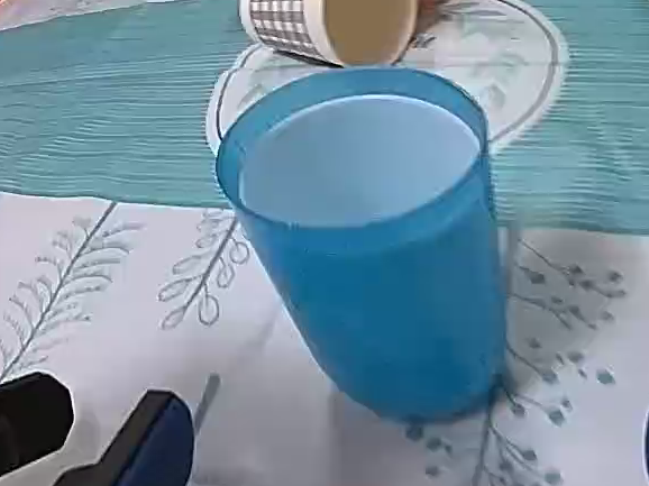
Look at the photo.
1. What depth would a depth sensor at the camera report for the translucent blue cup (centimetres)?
16.9 cm
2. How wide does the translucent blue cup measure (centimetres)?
5.9 cm
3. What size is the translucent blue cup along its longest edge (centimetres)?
10.5 cm
